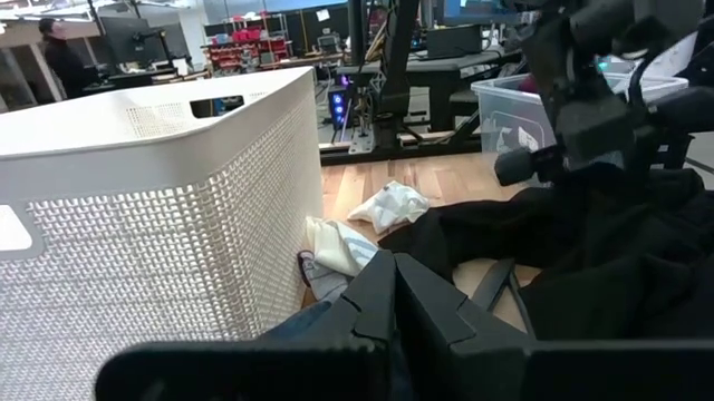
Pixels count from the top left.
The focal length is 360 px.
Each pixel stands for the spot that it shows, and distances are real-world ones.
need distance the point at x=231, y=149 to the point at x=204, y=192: approximately 1.2 inches
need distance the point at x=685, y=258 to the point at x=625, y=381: approximately 13.6 inches
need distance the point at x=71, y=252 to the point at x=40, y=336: approximately 2.9 inches
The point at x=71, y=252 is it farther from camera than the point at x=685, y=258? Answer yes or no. no
